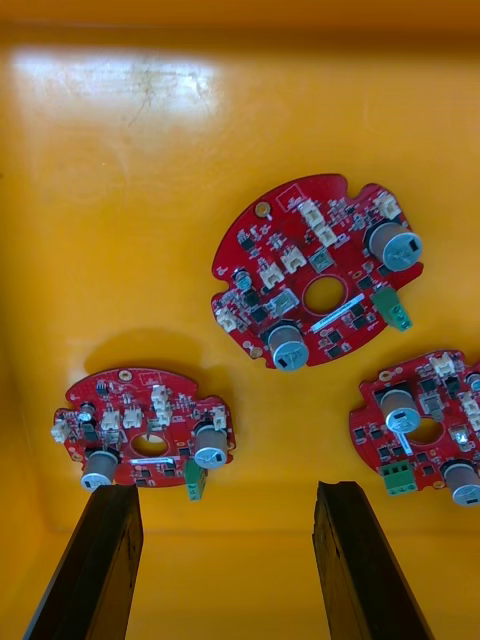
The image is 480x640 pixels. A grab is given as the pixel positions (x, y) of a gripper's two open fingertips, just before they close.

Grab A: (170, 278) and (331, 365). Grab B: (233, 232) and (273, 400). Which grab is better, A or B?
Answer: A

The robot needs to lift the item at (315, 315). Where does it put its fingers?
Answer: [[199, 218], [294, 373]]

